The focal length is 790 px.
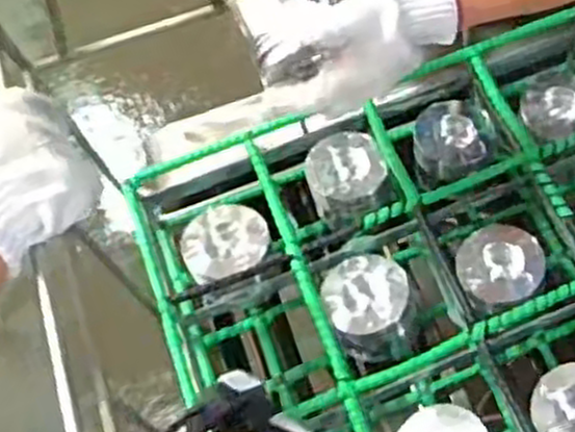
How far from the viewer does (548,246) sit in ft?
2.718

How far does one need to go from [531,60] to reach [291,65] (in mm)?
345

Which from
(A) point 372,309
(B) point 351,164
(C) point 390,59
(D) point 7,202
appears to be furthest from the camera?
(B) point 351,164

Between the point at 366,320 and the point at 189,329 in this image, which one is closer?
the point at 366,320

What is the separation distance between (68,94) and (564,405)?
1.609 meters

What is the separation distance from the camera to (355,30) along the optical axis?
0.640 meters

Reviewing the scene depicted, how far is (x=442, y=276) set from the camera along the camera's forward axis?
2.565ft

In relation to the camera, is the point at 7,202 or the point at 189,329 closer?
the point at 7,202

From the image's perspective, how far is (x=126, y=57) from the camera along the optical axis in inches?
77.98

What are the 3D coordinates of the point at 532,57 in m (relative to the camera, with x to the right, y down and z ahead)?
(0.281, -0.184, 0.887)

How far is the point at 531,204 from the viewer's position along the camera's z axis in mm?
850

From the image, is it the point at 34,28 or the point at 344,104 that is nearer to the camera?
the point at 344,104

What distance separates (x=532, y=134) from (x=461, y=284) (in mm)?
199

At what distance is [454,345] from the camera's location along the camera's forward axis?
71.9 cm

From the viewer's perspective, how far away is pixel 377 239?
0.810 meters

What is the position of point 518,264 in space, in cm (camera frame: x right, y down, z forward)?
(22.6, 4.8, 75.5)

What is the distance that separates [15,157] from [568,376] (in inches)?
18.86

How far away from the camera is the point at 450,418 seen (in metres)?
0.698

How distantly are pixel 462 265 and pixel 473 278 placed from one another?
18 millimetres

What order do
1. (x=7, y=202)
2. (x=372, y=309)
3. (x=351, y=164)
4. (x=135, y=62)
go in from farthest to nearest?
1. (x=135, y=62)
2. (x=351, y=164)
3. (x=372, y=309)
4. (x=7, y=202)

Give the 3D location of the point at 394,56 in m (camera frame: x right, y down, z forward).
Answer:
(0.090, -0.133, 0.667)

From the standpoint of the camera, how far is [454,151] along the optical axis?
0.845 m

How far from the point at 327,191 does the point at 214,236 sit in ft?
0.409
